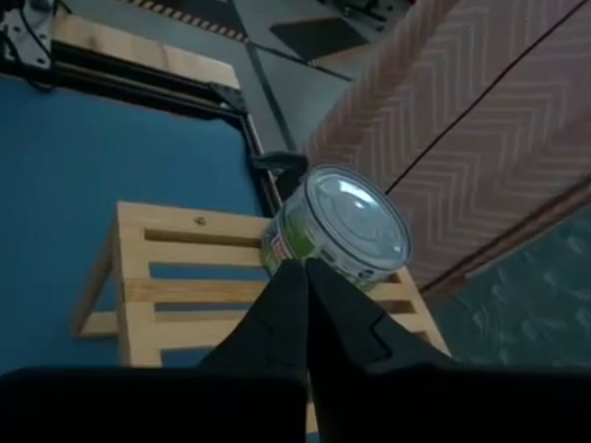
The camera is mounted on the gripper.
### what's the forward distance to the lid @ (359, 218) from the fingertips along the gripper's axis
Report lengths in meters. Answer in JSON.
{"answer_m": 0.163}

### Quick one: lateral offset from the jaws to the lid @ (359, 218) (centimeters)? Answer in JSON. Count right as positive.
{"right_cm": 5.5}

